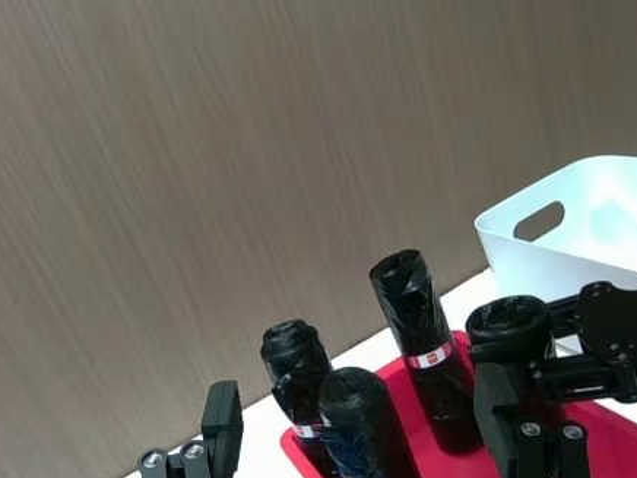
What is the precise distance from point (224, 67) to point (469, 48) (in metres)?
0.28

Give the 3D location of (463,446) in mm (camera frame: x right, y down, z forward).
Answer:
(112, 159, 448)

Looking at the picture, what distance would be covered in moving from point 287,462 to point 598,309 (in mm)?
318

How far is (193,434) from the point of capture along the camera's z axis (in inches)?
23.05

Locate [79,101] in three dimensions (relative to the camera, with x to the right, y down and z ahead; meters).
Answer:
(-0.201, -0.116, 0.481)

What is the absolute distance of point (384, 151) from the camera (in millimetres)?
613

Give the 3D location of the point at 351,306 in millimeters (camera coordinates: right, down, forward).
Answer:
(36, 73, 636)

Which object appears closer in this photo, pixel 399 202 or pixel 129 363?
pixel 129 363

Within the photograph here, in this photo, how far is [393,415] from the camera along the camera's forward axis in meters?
0.31

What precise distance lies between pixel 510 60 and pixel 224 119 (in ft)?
1.14

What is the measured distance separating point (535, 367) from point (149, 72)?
15.35 inches

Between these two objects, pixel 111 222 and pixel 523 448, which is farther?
pixel 111 222

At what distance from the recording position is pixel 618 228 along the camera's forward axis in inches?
24.51

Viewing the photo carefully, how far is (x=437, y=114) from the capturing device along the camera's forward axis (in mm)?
629

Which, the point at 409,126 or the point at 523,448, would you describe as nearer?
the point at 523,448

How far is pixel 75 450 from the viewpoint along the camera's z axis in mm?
537

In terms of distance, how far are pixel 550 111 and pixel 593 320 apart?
0.46m

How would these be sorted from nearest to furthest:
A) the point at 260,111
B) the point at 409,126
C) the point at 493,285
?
1. the point at 260,111
2. the point at 409,126
3. the point at 493,285

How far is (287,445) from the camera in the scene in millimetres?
425

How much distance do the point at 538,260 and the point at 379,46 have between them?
10.56 inches

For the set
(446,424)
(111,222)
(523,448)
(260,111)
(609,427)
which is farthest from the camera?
(260,111)

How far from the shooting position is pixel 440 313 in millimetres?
432

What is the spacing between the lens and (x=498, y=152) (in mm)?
674
